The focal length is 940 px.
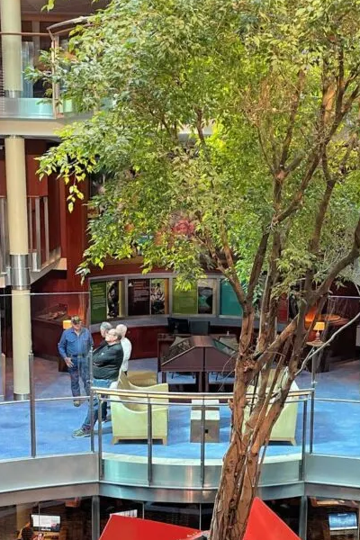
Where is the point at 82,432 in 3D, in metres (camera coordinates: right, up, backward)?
(-0.85, -1.41, -8.10)

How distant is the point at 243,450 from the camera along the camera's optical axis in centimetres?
544

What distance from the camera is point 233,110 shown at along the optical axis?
533 centimetres

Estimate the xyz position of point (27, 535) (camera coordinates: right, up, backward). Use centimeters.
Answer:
(-135, -235, -820)

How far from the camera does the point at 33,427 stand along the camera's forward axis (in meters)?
8.05

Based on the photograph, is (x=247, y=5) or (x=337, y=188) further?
(x=337, y=188)

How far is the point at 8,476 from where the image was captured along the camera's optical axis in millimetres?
7983

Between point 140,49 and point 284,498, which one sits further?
point 284,498

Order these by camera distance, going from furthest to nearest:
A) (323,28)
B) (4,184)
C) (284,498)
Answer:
1. (4,184)
2. (284,498)
3. (323,28)

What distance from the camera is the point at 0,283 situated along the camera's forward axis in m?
12.0

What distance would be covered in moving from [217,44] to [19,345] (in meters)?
3.77

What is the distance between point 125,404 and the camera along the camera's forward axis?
803 cm

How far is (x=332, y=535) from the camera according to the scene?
323 inches

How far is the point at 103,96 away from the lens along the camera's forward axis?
5.23 metres

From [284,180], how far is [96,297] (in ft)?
33.0

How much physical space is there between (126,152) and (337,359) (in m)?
3.74

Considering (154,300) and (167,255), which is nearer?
(167,255)

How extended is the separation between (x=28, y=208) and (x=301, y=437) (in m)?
6.32

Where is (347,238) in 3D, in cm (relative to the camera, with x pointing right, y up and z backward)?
(102, 19, -568)

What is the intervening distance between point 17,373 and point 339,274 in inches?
130

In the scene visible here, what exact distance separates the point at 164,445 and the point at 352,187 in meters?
3.32

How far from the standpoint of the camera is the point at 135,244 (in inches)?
232

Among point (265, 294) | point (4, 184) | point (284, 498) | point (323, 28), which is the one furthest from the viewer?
point (4, 184)
